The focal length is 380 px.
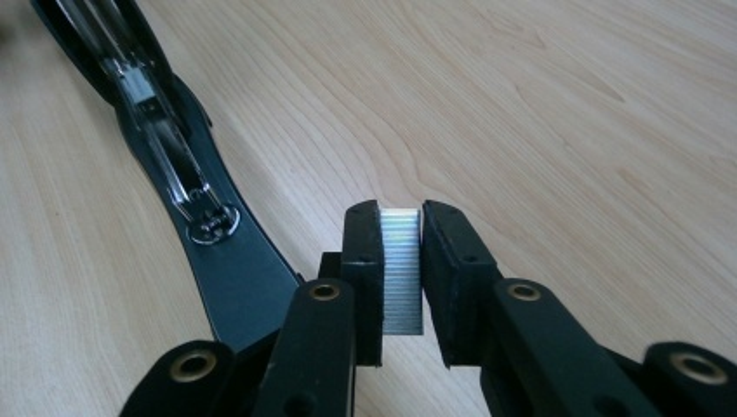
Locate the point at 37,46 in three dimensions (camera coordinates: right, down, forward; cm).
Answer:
(-27.0, -13.2, 30.7)

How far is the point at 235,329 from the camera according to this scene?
0.181 meters

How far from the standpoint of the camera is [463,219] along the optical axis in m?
0.093

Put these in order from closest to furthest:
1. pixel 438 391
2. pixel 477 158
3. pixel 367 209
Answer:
pixel 367 209
pixel 438 391
pixel 477 158

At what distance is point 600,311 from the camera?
0.196 metres

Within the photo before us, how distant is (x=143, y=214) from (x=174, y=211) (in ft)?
0.113

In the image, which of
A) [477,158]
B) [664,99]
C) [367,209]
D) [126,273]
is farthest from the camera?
[664,99]

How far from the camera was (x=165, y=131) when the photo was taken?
8.07 inches

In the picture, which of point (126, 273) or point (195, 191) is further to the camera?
point (126, 273)

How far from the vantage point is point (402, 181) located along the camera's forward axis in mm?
238

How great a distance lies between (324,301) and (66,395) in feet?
0.635

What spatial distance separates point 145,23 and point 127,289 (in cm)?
15.5

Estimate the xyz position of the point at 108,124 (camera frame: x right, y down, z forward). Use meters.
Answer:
(-0.183, -0.059, 0.265)

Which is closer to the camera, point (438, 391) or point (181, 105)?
point (438, 391)

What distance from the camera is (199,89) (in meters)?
0.280

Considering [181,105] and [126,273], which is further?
[181,105]

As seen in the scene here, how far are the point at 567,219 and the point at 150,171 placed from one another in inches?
9.88

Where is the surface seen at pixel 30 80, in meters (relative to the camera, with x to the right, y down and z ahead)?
(-0.257, -0.097, 0.287)

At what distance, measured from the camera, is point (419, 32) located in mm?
307

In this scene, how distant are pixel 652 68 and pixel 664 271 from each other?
168mm

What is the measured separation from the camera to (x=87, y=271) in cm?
21.2

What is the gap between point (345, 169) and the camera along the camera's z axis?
24.3 centimetres

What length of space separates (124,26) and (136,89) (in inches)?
1.50
